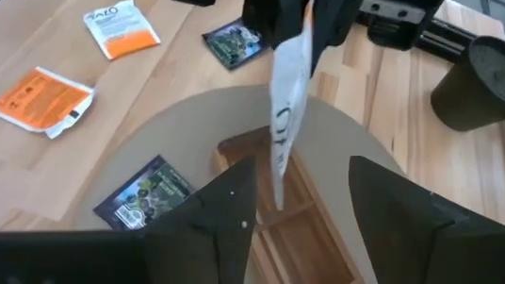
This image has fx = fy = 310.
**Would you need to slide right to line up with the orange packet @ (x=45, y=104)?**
no

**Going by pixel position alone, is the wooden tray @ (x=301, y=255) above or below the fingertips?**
below

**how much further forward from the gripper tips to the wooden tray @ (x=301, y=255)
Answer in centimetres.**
about 14.0 cm

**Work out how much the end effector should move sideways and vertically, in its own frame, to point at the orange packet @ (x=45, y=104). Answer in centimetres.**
left: 25.2 cm / down: 4.3 cm

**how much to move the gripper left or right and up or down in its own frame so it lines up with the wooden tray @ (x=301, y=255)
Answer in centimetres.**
right: 1.2 cm / down: 18.1 cm

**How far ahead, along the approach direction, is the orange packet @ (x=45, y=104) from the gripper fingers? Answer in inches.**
about 7.9 in

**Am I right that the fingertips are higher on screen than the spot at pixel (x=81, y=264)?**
yes

